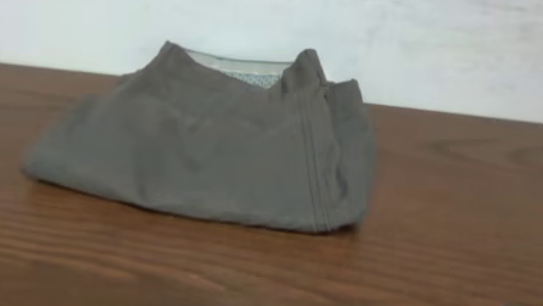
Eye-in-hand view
Input: What's the distance from my viewpoint to the surface at column 36, row 104, in meters?
Output: 0.532
Input: distance camera the surface at column 56, row 10
[meters]
Output: 0.580
Input: What is the distance between the camera and the surface at column 533, row 115, in meters?
Output: 0.598
Input: What's the z-distance of the surface at column 397, row 295 from the camera, in meters?
Output: 0.329
Input: From where this photo was taken, how far away is the surface at column 3, row 229, in meters?
Output: 0.351
Input: quick q: the surface at column 86, row 76 farther from cam than the surface at column 36, row 283? Reply YES or NO.
Output: YES
